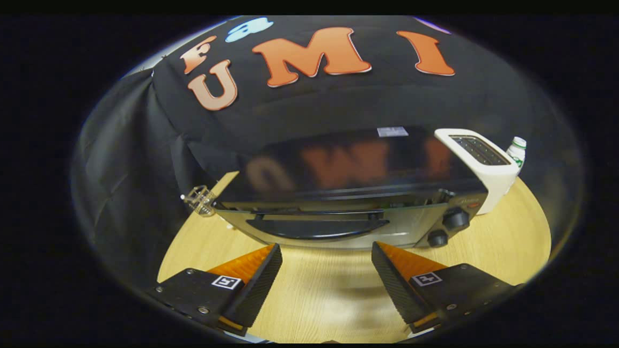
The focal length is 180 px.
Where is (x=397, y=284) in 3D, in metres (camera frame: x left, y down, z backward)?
(-0.050, 0.074, -0.073)

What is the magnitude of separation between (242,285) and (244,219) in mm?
200

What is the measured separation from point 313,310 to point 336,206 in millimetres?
242

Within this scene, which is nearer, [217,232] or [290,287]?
[290,287]

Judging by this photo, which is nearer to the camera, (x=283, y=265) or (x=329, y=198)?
(x=329, y=198)

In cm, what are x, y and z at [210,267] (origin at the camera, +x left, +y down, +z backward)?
(30.6, 30.5, -38.8)

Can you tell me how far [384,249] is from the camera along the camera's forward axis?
11.8 cm

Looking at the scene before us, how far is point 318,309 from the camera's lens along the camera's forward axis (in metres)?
0.222

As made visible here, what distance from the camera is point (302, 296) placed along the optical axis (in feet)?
0.844

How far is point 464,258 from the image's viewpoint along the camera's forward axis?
0.191 metres

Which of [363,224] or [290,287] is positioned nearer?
[363,224]

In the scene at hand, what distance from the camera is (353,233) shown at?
0.563 feet

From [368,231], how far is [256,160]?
291 mm

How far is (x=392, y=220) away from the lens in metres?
0.184

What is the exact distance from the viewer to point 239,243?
0.446 m

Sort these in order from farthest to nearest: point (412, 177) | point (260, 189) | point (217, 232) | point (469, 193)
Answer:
point (217, 232) → point (260, 189) → point (412, 177) → point (469, 193)

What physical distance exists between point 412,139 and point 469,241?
0.861 feet

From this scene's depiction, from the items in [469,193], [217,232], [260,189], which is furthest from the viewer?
[217,232]

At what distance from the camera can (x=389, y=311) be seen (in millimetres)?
176

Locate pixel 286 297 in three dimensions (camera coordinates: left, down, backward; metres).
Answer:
(0.054, 0.277, -0.262)

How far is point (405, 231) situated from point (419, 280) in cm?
16.1

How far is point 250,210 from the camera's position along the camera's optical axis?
0.241 m
